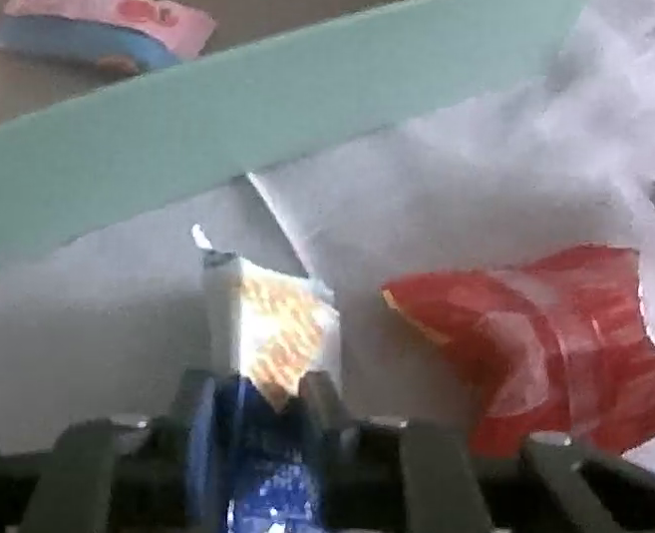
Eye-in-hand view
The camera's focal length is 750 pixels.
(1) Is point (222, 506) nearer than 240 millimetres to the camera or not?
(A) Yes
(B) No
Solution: A
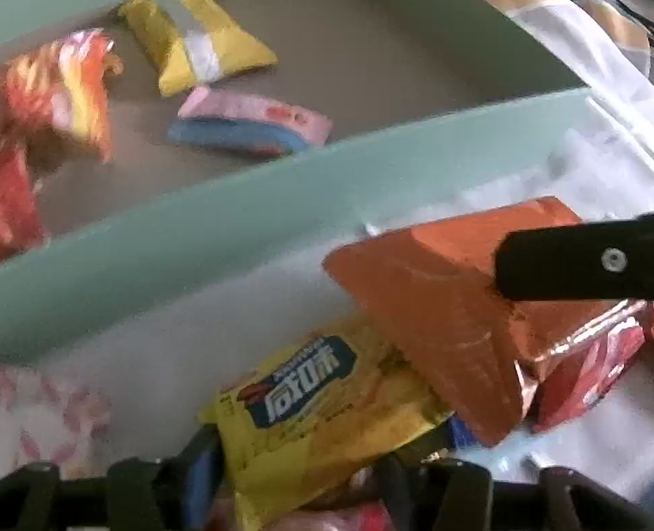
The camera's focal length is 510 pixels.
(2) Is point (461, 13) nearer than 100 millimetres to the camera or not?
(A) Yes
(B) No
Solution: B
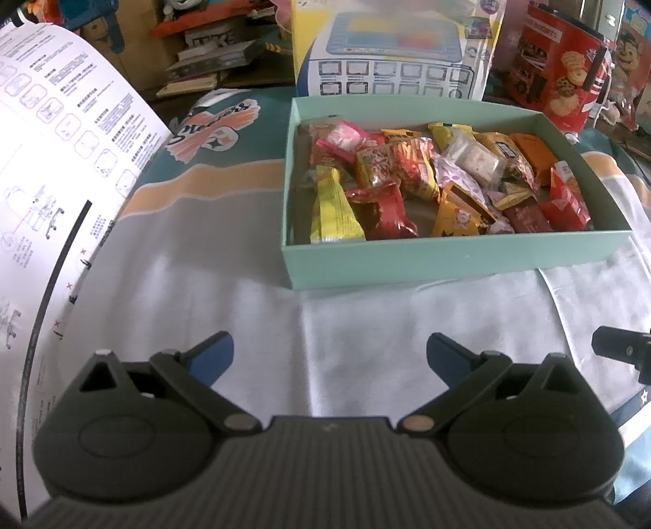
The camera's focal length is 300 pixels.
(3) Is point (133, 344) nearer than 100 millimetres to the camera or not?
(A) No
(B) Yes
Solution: A
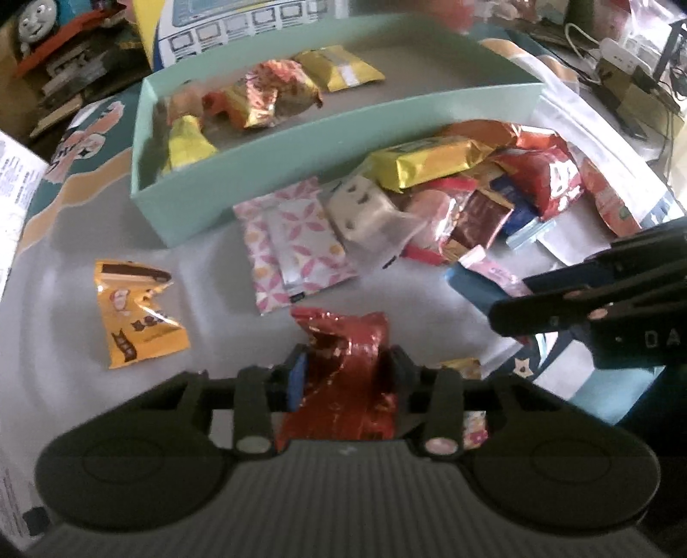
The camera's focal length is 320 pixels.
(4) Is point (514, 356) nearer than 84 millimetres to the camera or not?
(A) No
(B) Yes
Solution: A
